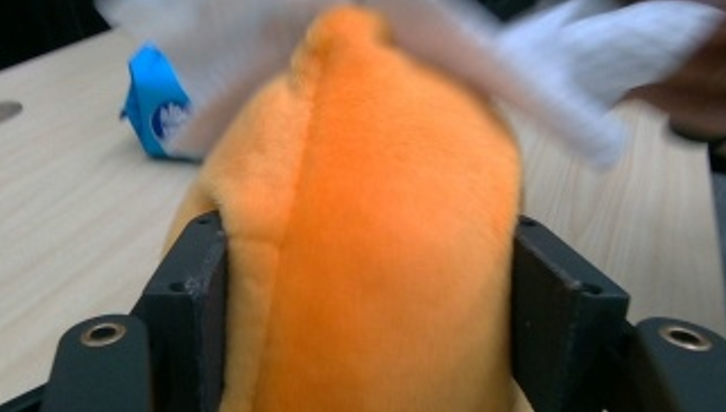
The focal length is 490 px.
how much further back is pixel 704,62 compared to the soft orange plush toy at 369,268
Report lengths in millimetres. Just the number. 60
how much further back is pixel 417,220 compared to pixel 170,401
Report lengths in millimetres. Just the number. 20
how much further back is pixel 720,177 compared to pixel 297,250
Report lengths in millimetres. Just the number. 1440
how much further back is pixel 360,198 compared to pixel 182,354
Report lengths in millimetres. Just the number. 33
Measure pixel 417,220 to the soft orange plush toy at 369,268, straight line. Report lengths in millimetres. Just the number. 14
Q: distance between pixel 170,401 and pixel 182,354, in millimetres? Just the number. 8
